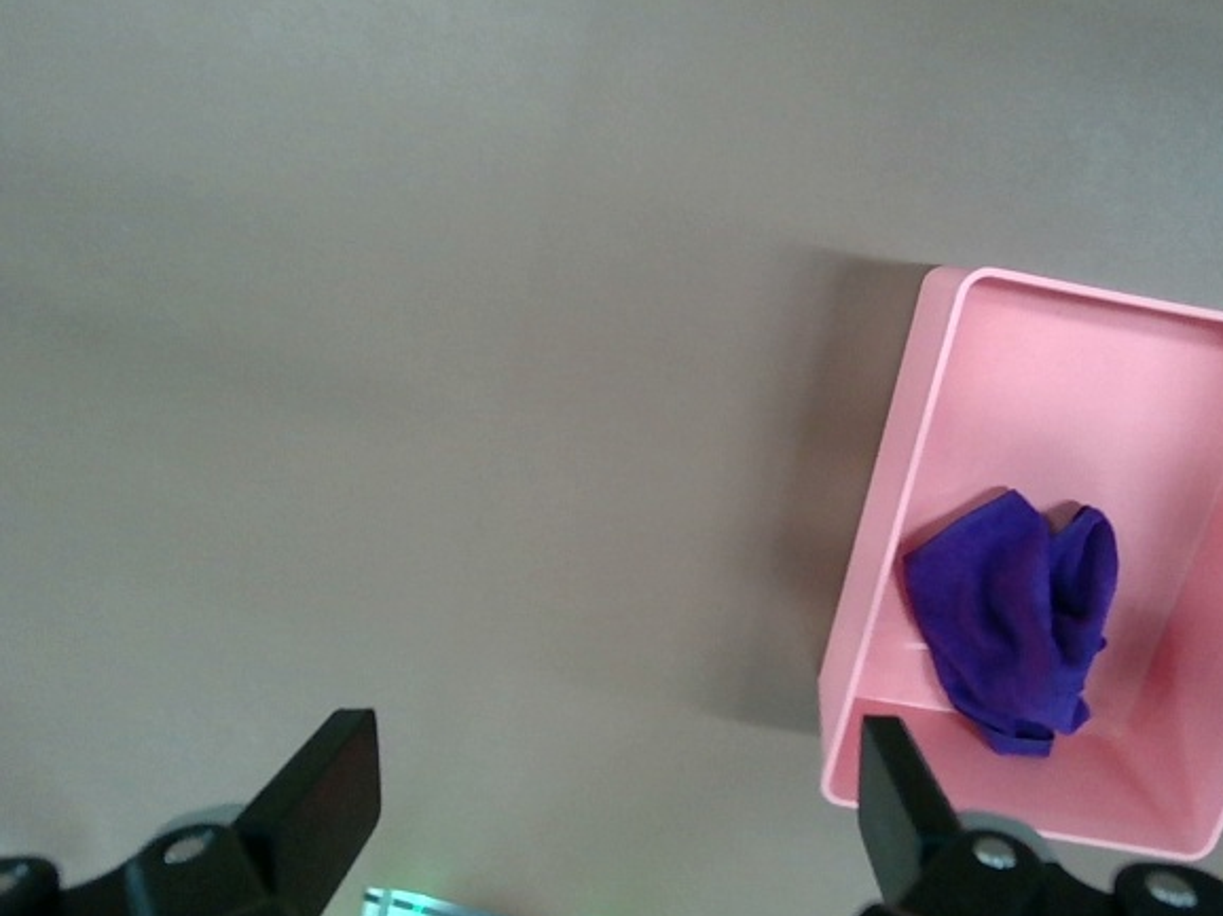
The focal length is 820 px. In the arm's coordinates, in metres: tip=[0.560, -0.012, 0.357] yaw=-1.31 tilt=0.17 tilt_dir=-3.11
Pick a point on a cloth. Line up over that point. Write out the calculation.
Cloth: at (1008, 595)
Spot straight below the gripper: (680, 367)
Offset right in the image ~ 0.202 m
Offset up in the image ~ -0.137 m
Image right, in the arm's axes = (cos(yaw), sin(yaw)) = (cos(-1.31), sin(-1.31)) = (0.258, -0.966)
Image up, in the arm's axes = (-sin(yaw), cos(yaw)) = (0.966, 0.258)
Move = offset right * image right + offset up * image up = 0.202 * (0.258, -0.966) + (-0.137) * (0.966, 0.258) = (-0.080, -0.230) m
Goal = tip + move = (0.560, -0.012) + (-0.080, -0.230) = (0.480, -0.242) m
Length of the move = sqrt((-0.080)**2 + (-0.230)**2) = 0.244 m
Lined up before moving (within 0.02 m)? 0.244 >= 0.02, so no
